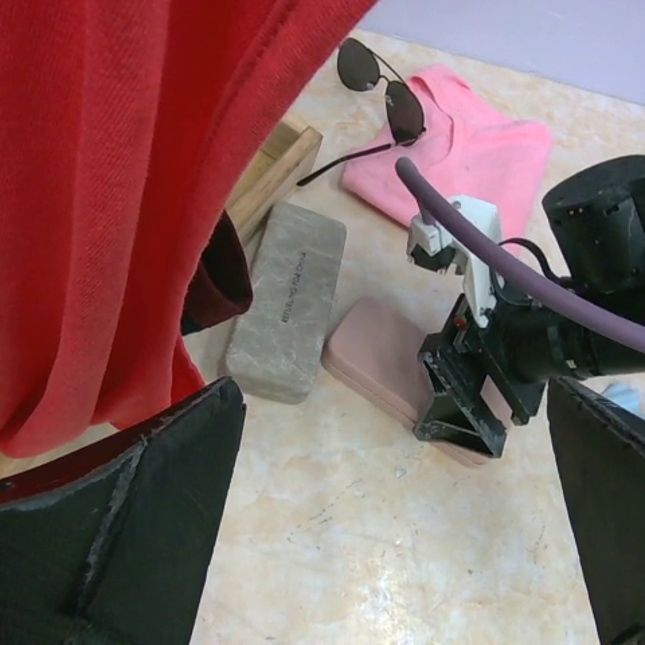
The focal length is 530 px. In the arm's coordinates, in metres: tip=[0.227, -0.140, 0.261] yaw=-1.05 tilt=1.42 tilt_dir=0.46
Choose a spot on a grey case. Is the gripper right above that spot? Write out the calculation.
Grey case: at (288, 298)
Spot straight below the gripper: (260, 530)
Offset right in the picture ≈ -0.006 m, after correcting for the viewing angle (in raw pixels, the point is right of the landing spot)
Offset up in the picture ≈ 0.159 m
Picture right, in the arm's axes = (cos(yaw), sin(yaw)) = (cos(-1.05), sin(-1.05)) = (0.498, -0.867)
Picture up, in the arm's axes = (-sin(yaw), cos(yaw)) = (0.867, 0.498)
Move = offset right × picture right + offset up × picture up = -0.006 × (0.498, -0.867) + 0.159 × (0.867, 0.498) = (0.135, 0.084) m
Target = tip + move = (0.227, -0.140) + (0.135, 0.084) = (0.362, -0.056) m
Length of the move = √(0.135² + 0.084²) = 0.159 m
Lined up (within 0.02 m)? 0.159 ≥ 0.02, so no
